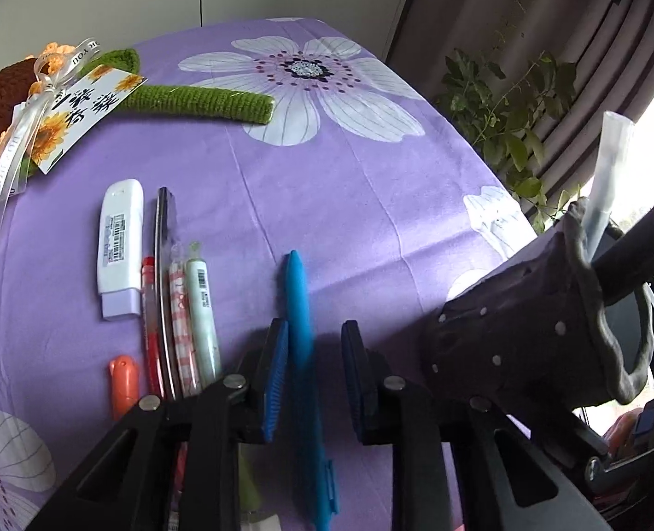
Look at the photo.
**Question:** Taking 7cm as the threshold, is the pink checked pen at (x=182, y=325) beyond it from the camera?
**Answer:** Yes.

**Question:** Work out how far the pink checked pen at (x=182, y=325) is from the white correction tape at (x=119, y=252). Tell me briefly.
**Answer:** Best guess: 4.9cm.

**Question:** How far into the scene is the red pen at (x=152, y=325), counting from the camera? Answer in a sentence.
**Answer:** The camera is 10.8cm from the red pen at (x=152, y=325).

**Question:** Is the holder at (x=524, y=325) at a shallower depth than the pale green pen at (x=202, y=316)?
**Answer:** Yes.

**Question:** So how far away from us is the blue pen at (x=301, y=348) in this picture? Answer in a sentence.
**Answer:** It's roughly 12.0cm from the lens.

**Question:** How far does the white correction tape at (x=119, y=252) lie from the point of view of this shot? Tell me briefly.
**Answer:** Depth: 11.0cm.

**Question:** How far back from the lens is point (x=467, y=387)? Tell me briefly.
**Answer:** About 9.3cm from the camera.

